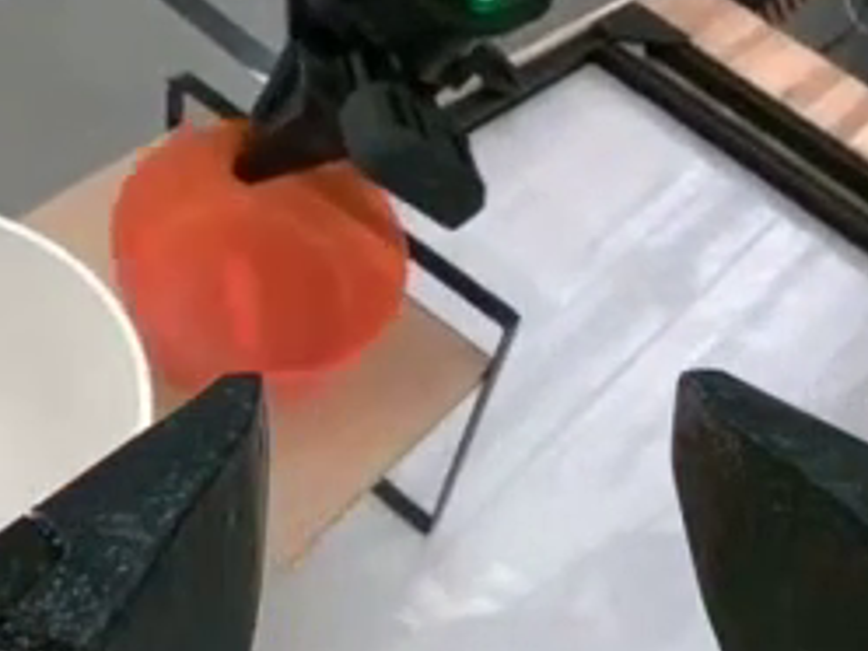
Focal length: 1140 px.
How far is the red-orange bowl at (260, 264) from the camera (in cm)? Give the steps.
True size ≈ 12.0 cm
Edges: (110, 257), (407, 257)
Size in the image = 407 − 110 = 297 px
Depth = focal length × true size ÷ size in the image = 1140 × 12.0 ÷ 297 = 46.1 cm
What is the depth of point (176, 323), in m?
0.436
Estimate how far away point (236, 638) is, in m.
0.089
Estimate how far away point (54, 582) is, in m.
0.065
